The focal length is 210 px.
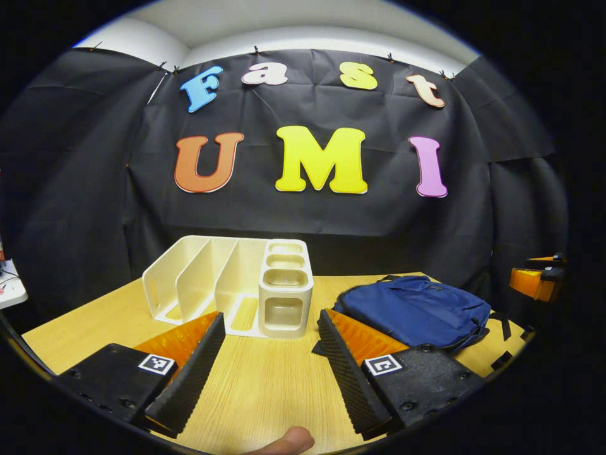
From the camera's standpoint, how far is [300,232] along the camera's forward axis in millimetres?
719

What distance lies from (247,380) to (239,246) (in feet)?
1.25

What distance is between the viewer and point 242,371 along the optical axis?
0.748 feet

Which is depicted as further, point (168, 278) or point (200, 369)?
point (168, 278)

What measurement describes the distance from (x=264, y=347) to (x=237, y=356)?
0.177 ft

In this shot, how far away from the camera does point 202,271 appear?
432 mm

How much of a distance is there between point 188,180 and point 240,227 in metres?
0.31

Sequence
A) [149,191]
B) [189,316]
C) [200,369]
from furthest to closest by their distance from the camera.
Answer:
[149,191] > [189,316] > [200,369]

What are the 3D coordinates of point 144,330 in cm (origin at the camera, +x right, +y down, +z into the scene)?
(-30.6, 23.8, 25.3)

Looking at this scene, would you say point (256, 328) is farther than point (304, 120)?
No

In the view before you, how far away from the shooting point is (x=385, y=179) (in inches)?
27.77

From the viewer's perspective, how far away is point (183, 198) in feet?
2.25

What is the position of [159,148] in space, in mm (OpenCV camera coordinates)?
(-626, -414, 659)

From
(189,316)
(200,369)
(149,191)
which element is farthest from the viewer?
(149,191)

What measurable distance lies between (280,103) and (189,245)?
73.5 cm

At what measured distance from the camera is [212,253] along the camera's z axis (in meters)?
0.51

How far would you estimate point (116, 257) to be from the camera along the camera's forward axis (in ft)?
1.97

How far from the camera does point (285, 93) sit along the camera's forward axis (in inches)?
27.56

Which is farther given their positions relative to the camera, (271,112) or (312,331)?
(271,112)

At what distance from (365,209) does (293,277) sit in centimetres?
45.2

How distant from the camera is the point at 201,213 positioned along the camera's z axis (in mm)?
696

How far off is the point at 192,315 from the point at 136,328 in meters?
0.14

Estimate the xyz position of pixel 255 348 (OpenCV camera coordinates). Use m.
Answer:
(-0.079, 0.252, 0.297)
